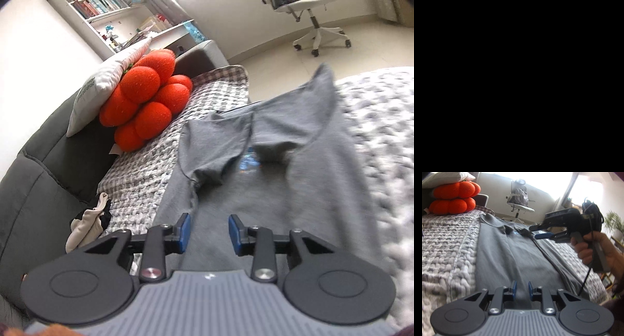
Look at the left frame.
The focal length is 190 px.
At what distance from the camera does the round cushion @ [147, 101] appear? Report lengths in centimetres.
approximately 59.3 cm
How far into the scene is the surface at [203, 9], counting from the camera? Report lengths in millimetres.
approximately 1533 mm
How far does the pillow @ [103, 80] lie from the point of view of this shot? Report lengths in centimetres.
approximately 47.6 cm
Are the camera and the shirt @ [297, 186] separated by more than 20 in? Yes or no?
no
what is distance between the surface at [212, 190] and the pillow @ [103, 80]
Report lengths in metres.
approximately 0.490 m
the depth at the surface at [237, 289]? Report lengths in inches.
approximately 1.9 in
